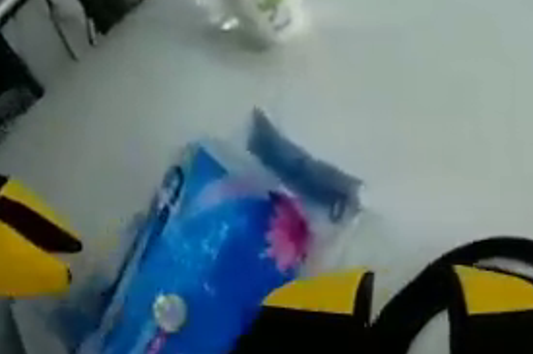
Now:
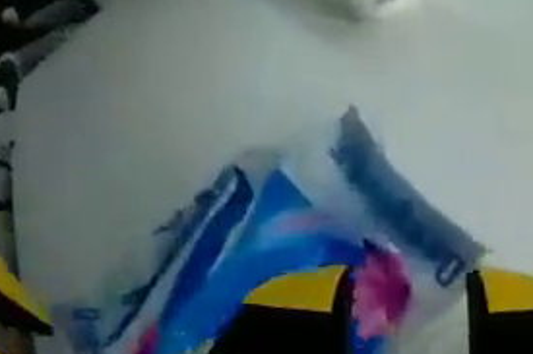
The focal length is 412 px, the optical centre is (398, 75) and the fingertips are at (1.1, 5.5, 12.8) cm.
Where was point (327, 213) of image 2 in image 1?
[244, 180]
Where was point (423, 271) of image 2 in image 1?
[318, 213]
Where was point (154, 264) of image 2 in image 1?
[121, 258]
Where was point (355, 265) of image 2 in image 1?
[268, 215]
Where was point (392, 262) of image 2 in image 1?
[292, 206]
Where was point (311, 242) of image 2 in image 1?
[236, 206]
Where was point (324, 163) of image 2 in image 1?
[243, 152]
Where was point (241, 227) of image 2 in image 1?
[178, 202]
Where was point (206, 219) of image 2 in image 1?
[157, 213]
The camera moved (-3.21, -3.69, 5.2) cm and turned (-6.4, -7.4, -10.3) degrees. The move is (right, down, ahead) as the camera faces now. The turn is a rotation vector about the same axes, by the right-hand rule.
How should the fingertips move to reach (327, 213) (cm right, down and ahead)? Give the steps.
Same point in image 1: (244, 180)
Lens distortion: large, but it has little effect on this depth
Corrected for the turn = (244, 180) rotated by (6.4, 7.4, 10.3) degrees = (293, 106)
Parallax in y = 106 − 213 = -107 px
Pixels from centre = 106 − 75 = 31 px
Depth = (focal length × move down − pixels from centre × move ahead) ÷ parallax = (412 × (-3.69) − 31 × 5.2) ÷ (-107) = (-1520.28 − 161.2) ÷ (-107) = -1681.48 ÷ (-107) = 15.7 cm
Right of the camera ≈ -2.8 cm
Down from the camera ≈ 5.5 cm
Offset = (right, down, depth) − fingertips = (-2.8, 5.5, 15.7) − (1.1, 5.5, 12.8) = (-3.9, 0.0, 2.9) cm
Between the fingers? no
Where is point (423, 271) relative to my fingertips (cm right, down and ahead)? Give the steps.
Same point in image 1: (318, 213)
Lens distortion: too large to triangulate
Depth ≈ 14.7 cm
Right of the camera ≈ 1.0 cm
Down from the camera ≈ 7.6 cm
Offset = (right, down, depth) − fingertips = (1.0, 7.6, 14.7) − (1.1, 5.5, 12.8) = (-0.1, 2.1, 1.9) cm
Between the fingers? no
